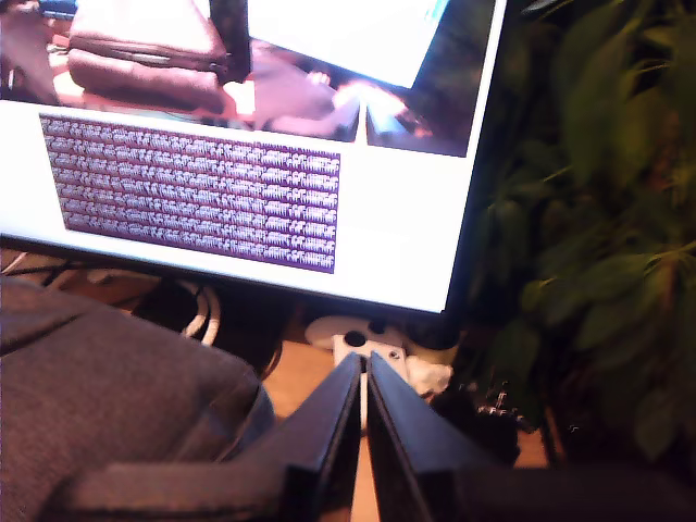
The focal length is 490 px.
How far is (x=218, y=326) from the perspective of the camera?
1.930 ft

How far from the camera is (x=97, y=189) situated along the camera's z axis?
0.470 metres

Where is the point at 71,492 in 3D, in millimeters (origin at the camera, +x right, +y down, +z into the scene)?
(-31, 25, 54)

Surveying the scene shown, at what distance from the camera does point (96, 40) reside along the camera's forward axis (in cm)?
40.2

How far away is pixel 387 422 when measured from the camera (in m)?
0.092

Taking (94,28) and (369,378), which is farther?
(94,28)

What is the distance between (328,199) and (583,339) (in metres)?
0.255

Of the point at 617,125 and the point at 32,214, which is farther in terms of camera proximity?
the point at 32,214

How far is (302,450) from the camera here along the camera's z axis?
0.268ft

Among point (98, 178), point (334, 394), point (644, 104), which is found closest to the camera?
point (334, 394)

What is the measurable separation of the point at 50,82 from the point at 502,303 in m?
0.463

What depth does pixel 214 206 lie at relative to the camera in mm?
455

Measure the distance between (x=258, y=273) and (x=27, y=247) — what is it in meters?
0.257

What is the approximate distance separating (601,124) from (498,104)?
0.074m

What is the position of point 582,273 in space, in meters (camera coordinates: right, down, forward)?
(0.186, 0.008, 0.404)

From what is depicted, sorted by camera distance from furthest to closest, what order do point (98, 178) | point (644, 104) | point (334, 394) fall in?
point (98, 178) → point (644, 104) → point (334, 394)

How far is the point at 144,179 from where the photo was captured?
45.5 cm

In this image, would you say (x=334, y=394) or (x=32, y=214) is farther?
(x=32, y=214)

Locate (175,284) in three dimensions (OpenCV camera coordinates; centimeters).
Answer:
(-23.6, 2.7, 64.9)

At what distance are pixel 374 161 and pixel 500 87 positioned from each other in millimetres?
110

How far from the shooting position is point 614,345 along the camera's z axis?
0.416m

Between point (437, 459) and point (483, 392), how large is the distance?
0.458 metres

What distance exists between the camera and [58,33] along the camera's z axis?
15.93 inches
